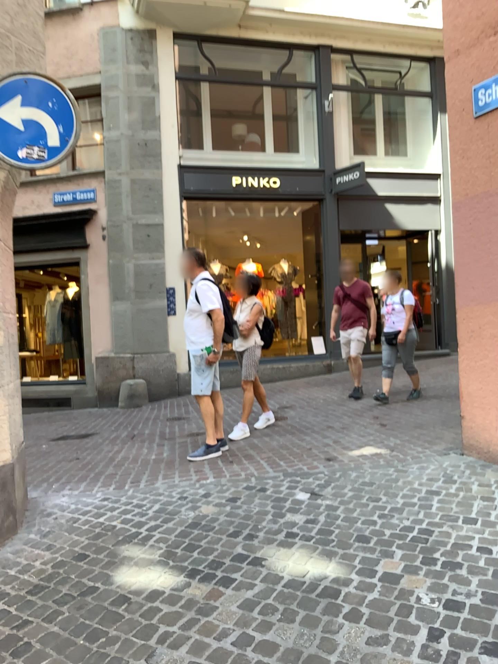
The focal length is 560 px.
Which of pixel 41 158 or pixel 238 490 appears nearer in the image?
pixel 41 158

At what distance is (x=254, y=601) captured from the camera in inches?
95.4

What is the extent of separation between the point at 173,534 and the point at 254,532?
46 centimetres

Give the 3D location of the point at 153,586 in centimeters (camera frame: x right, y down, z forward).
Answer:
(-46, 121, 263)

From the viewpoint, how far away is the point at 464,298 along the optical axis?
393 cm

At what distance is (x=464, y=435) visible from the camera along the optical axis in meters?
4.04

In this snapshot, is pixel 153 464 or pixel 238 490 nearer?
pixel 238 490

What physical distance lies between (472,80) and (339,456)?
2.82 metres

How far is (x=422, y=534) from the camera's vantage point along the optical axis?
2.85m

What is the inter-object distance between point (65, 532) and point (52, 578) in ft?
1.77

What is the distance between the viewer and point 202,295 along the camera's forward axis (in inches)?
186

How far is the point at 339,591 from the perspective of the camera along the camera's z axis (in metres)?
2.43

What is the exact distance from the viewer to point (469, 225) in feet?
12.8

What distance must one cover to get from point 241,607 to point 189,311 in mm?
2772

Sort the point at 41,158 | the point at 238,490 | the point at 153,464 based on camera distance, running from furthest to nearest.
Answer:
the point at 153,464
the point at 238,490
the point at 41,158

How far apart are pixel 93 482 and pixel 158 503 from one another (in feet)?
2.53

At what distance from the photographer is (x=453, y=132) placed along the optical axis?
3879 millimetres

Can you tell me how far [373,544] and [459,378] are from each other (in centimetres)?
171

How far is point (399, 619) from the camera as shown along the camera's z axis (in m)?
2.20

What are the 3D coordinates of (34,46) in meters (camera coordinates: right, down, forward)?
(-1.46, -1.92, 3.77)

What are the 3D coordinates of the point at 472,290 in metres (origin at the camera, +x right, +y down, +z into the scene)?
(1.54, -0.28, 3.88)

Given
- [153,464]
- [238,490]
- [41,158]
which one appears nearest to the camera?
[41,158]
